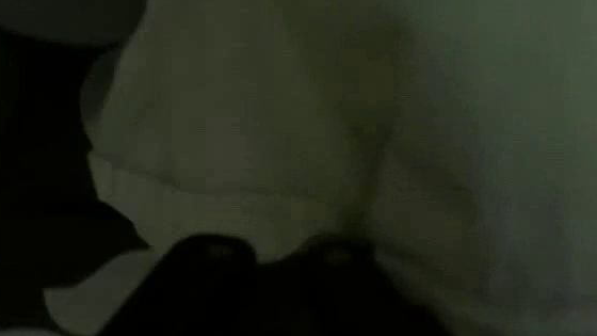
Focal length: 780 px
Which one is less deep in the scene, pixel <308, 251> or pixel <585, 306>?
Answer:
Pixel <585, 306> is in front.
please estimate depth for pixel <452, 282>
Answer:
113 mm, roughly.
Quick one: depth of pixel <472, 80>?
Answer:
114 mm from the camera.
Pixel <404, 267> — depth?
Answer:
Somewhere near 123 mm.
